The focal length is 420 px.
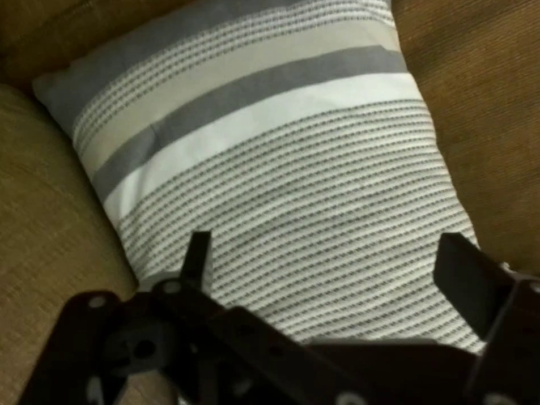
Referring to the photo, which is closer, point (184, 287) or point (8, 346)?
point (184, 287)

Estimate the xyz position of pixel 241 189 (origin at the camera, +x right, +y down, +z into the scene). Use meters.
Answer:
(-0.022, -0.010, 0.315)

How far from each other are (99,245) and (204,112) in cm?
14.1

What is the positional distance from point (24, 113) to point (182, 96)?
0.165 m

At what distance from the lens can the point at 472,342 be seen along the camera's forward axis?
297 millimetres

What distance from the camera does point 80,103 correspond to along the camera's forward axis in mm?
350

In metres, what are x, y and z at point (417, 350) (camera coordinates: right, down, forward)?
(0.033, 0.033, 0.096)

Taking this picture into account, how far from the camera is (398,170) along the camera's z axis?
33.4 centimetres

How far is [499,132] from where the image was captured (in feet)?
1.565

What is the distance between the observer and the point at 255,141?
317 millimetres

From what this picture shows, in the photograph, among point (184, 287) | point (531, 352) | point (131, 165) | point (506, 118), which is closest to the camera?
point (531, 352)

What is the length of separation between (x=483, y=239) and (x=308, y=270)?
13.10 inches

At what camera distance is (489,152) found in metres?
0.485

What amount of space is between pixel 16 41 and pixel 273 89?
25.7cm

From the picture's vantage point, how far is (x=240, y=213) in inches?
12.33

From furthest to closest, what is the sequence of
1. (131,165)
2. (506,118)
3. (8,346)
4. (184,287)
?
(506,118), (131,165), (8,346), (184,287)

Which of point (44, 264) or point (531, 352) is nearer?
point (531, 352)

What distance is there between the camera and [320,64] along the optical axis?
33.0 cm

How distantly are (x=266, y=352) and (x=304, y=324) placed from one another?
22.5cm

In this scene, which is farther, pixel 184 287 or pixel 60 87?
pixel 60 87

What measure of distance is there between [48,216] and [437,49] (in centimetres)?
39.8

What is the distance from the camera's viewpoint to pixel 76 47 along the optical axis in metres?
0.388

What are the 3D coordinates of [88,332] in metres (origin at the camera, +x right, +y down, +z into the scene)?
(-0.042, 0.030, 0.093)
